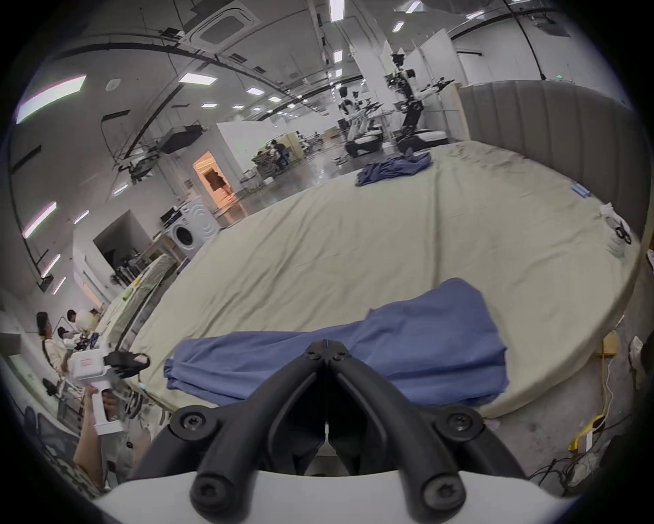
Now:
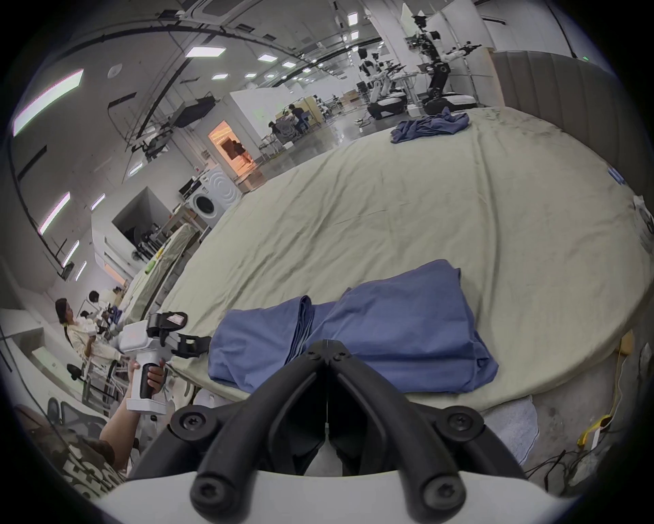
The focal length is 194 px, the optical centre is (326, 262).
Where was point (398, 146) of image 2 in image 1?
[361, 189]
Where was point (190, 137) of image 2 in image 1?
[176, 164]
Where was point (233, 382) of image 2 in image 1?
hidden
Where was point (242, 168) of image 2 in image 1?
[223, 201]
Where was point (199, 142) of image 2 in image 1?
[184, 170]
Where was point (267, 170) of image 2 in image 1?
[247, 205]
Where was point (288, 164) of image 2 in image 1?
[268, 199]
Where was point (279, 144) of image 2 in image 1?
[260, 179]
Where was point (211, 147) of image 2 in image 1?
[195, 176]
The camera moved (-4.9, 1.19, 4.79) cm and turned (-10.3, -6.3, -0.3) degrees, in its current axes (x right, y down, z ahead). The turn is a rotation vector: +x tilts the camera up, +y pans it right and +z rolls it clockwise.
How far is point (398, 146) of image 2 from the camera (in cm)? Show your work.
In image 1: (361, 189)
Lens distortion: too large to triangulate
Depth: about 61.4 cm
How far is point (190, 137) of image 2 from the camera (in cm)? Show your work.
In image 1: (176, 164)
Lens distortion: too large to triangulate
Depth: about 547.0 cm
